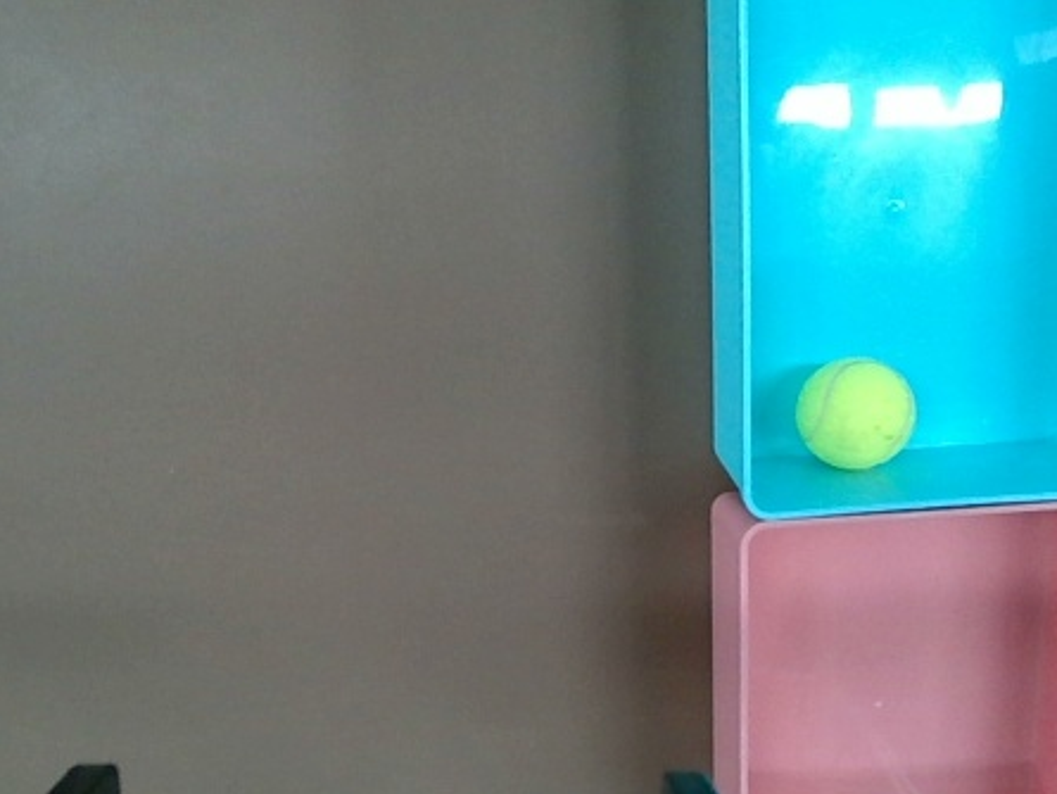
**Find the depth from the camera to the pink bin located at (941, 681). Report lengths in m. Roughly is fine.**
0.62 meters from the camera.

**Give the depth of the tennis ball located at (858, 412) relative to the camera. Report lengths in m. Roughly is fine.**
I'd say 0.53 meters.

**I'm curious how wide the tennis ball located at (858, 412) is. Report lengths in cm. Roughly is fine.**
7 centimeters wide.

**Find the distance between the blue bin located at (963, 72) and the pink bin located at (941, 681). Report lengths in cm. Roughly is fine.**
~39 centimeters

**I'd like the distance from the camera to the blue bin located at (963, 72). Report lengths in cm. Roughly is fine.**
Close to 54 centimeters.

